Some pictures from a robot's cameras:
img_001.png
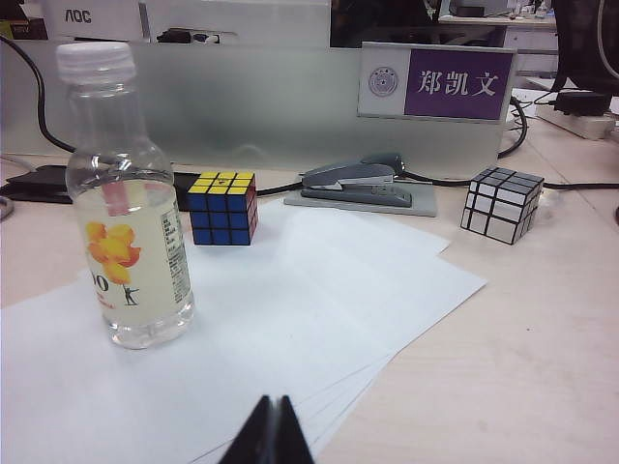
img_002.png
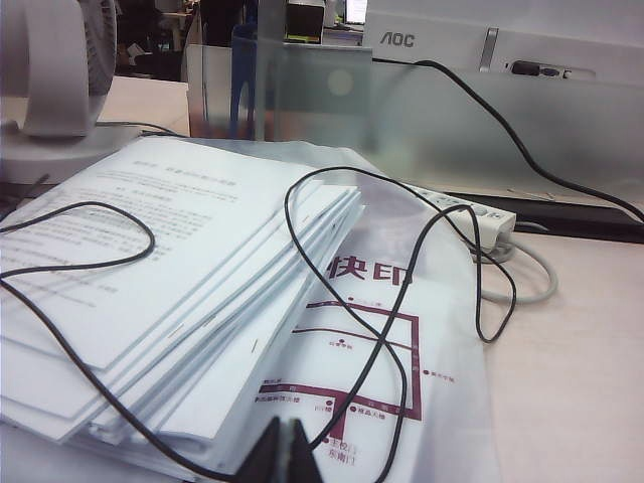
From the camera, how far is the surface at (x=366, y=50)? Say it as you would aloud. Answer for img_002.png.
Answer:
Six hundred fifteen millimetres
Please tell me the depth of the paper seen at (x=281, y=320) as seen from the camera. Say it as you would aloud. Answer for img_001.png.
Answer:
Three hundred forty-five millimetres
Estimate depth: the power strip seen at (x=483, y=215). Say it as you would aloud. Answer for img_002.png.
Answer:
Four hundred ninety millimetres
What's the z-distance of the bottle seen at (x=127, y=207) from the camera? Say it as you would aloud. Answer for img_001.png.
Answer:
Two hundred sixty-seven millimetres
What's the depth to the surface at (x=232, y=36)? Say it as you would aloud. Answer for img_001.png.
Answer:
Six hundred eighty-nine millimetres
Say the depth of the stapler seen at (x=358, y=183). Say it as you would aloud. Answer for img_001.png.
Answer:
Five hundred twenty-six millimetres
